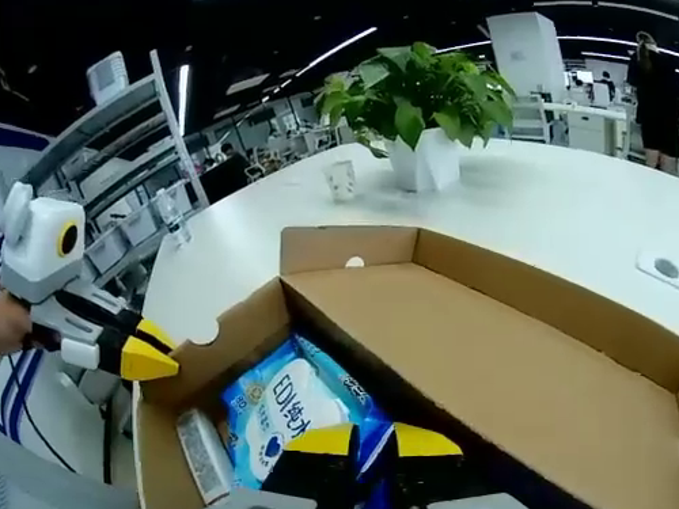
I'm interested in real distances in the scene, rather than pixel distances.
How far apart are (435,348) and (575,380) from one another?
8.7 centimetres

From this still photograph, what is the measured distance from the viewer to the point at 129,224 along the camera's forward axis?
1698 mm

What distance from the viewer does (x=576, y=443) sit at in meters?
0.064

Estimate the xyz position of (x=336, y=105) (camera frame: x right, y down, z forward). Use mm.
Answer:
(-13, -285, 495)

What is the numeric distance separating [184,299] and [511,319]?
0.531 meters

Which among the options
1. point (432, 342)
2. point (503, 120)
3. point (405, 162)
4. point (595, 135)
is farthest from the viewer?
point (595, 135)

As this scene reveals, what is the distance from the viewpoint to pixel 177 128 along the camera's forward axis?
5.309 feet

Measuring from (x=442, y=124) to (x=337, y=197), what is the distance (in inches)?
11.99

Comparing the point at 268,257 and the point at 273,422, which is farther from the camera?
the point at 268,257

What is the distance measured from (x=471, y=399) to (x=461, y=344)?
0.164 ft

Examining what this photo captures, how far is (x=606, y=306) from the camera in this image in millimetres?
137

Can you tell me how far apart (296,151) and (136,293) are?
13.817 ft

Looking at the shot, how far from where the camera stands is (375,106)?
1.496 feet

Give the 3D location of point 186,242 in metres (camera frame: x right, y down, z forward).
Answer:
(-0.528, -0.055, 0.893)

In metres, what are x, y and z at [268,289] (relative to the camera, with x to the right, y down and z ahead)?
(-0.057, 0.027, 0.222)

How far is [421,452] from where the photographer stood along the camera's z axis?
69 mm

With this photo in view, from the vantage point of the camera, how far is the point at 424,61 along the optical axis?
389mm

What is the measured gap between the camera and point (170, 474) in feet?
0.399

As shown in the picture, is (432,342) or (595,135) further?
(595,135)

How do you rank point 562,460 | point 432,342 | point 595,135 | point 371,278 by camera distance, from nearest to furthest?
point 562,460, point 432,342, point 371,278, point 595,135

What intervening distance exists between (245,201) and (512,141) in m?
1.014

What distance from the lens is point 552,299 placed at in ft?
0.578
